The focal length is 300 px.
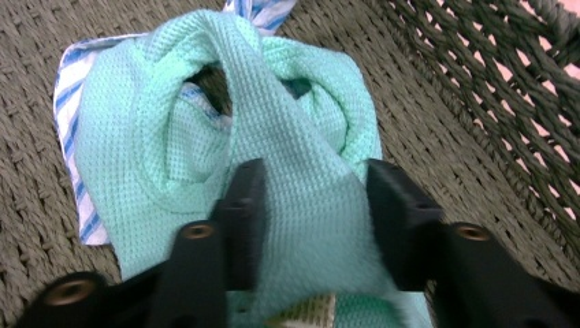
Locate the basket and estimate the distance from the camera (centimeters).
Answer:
(438, 103), 16.0 centimeters

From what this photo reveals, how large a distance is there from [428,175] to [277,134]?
94 mm

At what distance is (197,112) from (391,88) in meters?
0.10

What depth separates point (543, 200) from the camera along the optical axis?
0.466ft

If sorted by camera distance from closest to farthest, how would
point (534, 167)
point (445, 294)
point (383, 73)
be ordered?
point (445, 294)
point (534, 167)
point (383, 73)

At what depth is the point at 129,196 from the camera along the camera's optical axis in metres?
0.11

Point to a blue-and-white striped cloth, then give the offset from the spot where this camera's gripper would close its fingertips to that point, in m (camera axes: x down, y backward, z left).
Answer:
(67,88), offset (-0.043, -0.023, 0.113)

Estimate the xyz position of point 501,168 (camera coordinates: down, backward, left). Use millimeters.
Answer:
(2, -152, -109)

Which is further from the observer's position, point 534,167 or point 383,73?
point 383,73

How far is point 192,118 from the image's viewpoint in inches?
4.82

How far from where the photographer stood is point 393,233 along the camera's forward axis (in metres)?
0.08

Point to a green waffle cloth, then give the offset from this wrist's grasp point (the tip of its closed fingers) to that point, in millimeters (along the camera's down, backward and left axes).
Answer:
(301, 123), offset (-20, 19, 6)

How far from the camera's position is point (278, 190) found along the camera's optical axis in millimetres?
96

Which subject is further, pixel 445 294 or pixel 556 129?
pixel 556 129

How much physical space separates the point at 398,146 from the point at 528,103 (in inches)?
2.20

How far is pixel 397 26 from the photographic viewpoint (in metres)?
0.17

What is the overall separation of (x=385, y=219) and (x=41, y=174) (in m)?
0.16

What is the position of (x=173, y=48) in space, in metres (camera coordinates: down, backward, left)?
(-0.046, -0.116, 0.046)

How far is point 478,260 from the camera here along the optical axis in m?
0.06

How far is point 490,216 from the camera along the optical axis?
0.15m
